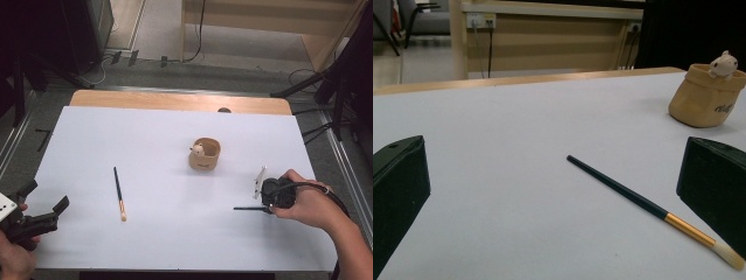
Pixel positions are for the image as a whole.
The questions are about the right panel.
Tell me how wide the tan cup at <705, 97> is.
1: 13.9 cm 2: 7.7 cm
2
